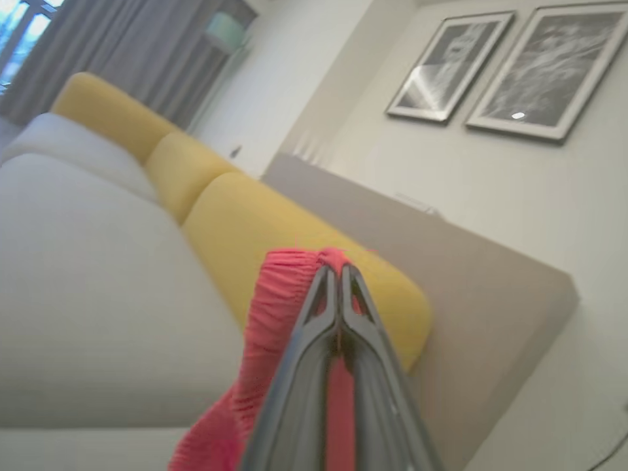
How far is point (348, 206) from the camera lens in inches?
49.86

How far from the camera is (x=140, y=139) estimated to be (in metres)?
2.35

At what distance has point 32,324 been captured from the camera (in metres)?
0.43

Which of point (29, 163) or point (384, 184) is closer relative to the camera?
point (29, 163)

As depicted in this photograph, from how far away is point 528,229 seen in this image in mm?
1024

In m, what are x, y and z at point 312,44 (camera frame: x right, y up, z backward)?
(-0.008, 1.223, -2.093)

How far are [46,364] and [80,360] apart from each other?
1.51 inches

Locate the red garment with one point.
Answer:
(272, 308)

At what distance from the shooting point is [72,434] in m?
0.33

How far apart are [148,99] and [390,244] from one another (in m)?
2.98

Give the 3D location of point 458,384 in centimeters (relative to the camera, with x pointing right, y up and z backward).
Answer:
(35.4, -36.6, -74.0)

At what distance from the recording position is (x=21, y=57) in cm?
261.1

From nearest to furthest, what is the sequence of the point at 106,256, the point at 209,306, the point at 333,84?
the point at 106,256
the point at 209,306
the point at 333,84

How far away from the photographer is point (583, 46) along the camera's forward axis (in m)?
1.11

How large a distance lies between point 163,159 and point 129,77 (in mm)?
1398

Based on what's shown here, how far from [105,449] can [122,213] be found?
82.4cm

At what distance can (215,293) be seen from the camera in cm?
89.5

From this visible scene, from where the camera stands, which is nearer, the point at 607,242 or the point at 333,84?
the point at 607,242
